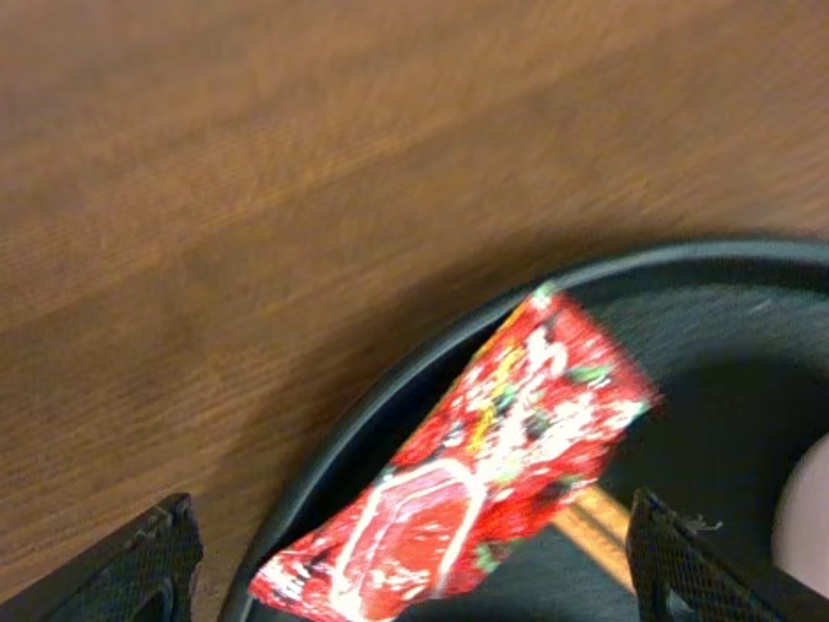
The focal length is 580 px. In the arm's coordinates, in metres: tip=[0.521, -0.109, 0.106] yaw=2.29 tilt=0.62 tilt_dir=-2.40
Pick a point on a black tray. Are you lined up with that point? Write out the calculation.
Black tray: pixel (789, 334)
Spot straight below the gripper: (419, 472)
Gap right in the picture ≈ 0.134 m
Gap up in the picture ≈ 0.047 m
Picture right, in the arm's axes = (cos(yaw), sin(yaw)) = (cos(2.29), sin(2.29)) = (-0.659, 0.752)
Picture up, in the arm's axes = (-sin(yaw), cos(yaw)) = (-0.752, -0.659)
Move = gap right * picture right + gap up * picture up = 0.134 * (-0.659, 0.752) + 0.047 * (-0.752, -0.659) = (-0.124, 0.070) m
Goal = tip + move = (0.521, -0.109) + (-0.124, 0.070) = (0.397, -0.039) m
Distance to move = sqrt((-0.124)^2 + 0.070^2) = 0.142 m
Lined up (within 0.02 m)? 0.142 >= 0.02, so no
